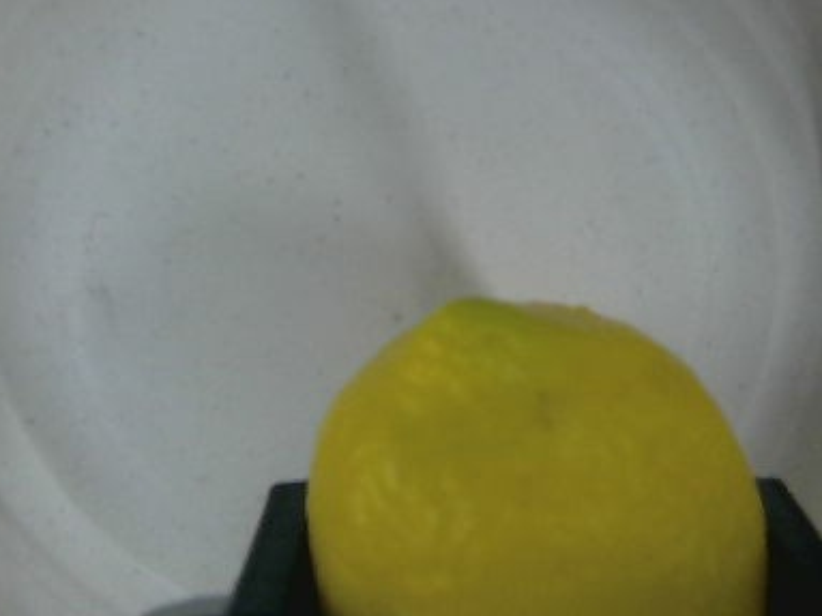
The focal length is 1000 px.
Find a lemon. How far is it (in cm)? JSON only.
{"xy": [535, 507], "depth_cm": 12.7}
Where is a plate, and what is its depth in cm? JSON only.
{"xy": [320, 20], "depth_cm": 16.7}
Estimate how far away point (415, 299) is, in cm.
18.2
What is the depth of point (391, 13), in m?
0.167
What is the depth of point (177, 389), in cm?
18.3
